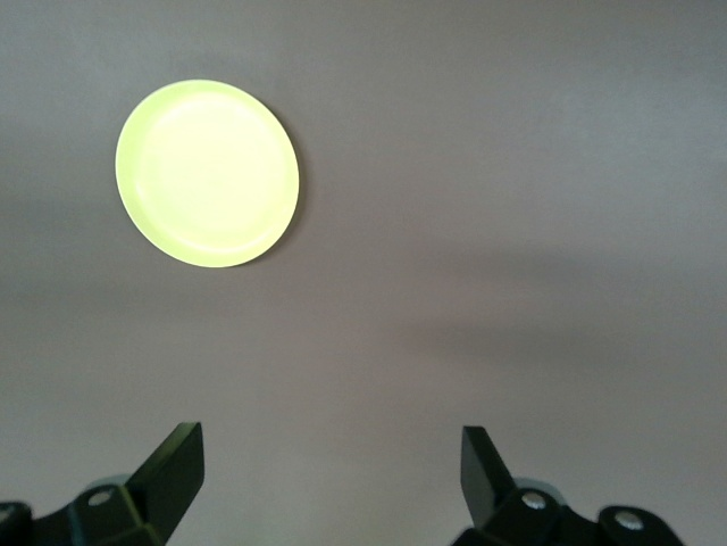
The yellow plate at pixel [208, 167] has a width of 185 mm.
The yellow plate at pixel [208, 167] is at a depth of 449 mm.
